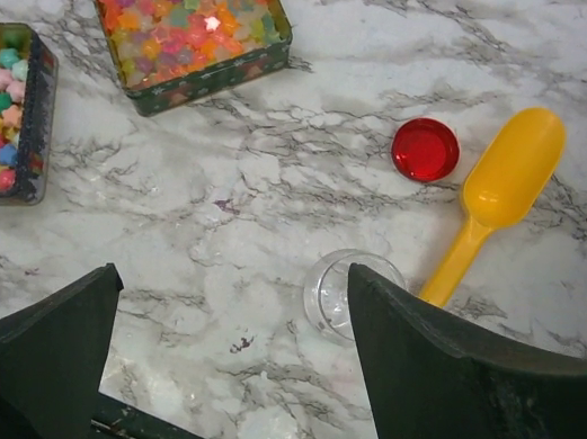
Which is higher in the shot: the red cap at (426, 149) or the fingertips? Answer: the red cap at (426, 149)
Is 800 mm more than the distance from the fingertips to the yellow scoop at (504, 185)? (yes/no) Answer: yes
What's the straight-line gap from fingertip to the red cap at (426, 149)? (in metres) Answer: 0.357
